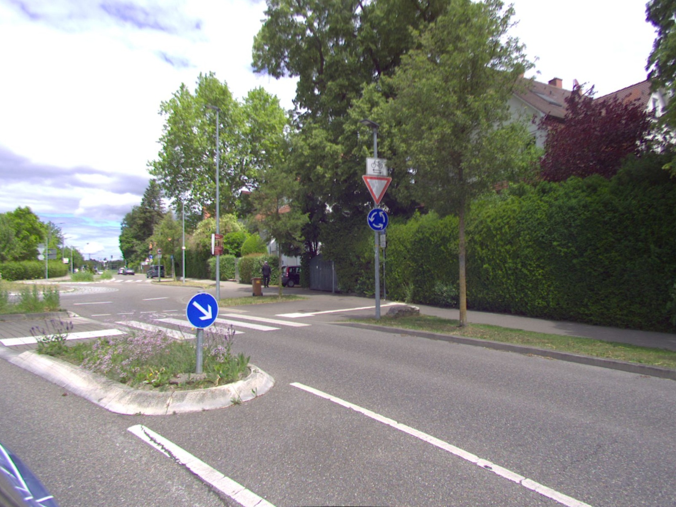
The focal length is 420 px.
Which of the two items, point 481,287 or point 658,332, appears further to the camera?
point 481,287

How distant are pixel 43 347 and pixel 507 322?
10.5 m

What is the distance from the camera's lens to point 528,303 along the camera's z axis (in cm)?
1213

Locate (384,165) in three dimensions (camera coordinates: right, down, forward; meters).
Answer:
(1.24, -2.26, 11.18)

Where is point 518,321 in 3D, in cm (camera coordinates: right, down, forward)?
(490, 181, 1140)

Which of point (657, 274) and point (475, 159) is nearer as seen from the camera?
point (475, 159)

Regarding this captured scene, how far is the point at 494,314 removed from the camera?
13013 millimetres

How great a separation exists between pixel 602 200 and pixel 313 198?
1555cm

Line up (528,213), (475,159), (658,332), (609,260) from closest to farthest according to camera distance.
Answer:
1. (475,159)
2. (658,332)
3. (609,260)
4. (528,213)

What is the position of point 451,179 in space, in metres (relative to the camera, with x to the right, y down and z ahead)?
(2.56, -1.61, 9.44)

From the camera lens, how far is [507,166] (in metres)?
8.27

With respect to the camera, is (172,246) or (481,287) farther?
(172,246)

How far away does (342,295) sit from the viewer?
21629 mm

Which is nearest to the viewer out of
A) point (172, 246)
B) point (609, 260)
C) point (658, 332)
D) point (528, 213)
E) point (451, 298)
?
point (658, 332)

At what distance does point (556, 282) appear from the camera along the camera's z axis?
1137 cm

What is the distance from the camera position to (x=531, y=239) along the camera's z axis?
1204 cm

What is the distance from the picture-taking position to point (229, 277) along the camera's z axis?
39.3 metres

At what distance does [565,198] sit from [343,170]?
10148 mm

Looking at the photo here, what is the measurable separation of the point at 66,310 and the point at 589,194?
1649 cm

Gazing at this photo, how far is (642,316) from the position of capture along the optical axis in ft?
31.4

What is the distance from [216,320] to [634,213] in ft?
35.6

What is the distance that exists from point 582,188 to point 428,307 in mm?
6427

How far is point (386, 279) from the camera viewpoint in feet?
59.9
